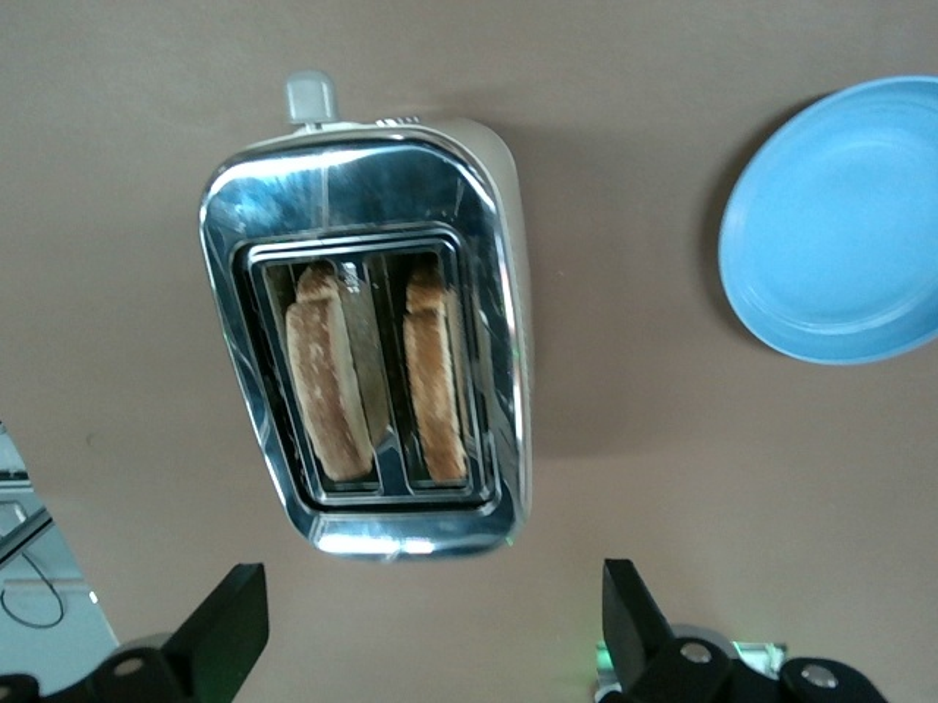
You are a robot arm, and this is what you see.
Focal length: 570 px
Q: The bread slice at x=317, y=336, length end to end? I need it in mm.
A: 104
